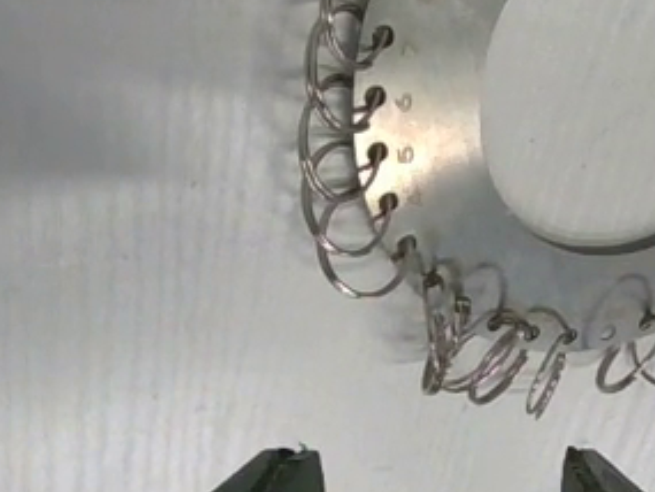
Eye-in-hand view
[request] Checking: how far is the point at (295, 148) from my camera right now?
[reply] 18.0 cm
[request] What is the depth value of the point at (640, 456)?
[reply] 24.6 cm
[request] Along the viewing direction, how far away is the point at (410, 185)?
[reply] 18.9 cm
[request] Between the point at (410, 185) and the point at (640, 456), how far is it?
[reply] 10.8 cm
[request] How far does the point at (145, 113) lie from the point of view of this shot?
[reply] 16.9 cm
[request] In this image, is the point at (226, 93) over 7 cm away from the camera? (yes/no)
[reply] Yes
